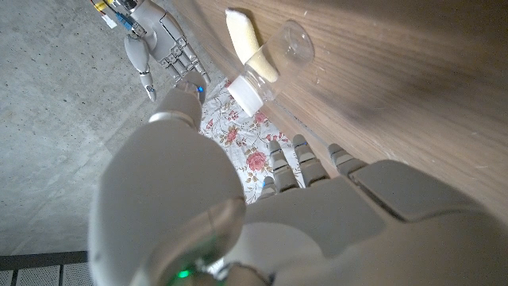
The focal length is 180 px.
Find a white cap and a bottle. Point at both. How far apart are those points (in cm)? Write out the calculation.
White cap: at (242, 90), depth ≈ 17.1 cm
Bottle: at (274, 67), depth ≈ 16.6 cm
Gap across the image ≈ 3.6 cm
Depth gap = 17.1 - 16.6 = 0.5 cm
Straight-line distance = √(gap across the image² + depth gap²) = √(3.6² + 0.5²) = 3.6 cm
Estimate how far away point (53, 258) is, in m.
1.134
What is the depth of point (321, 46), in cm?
15.8
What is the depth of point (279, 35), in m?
0.166
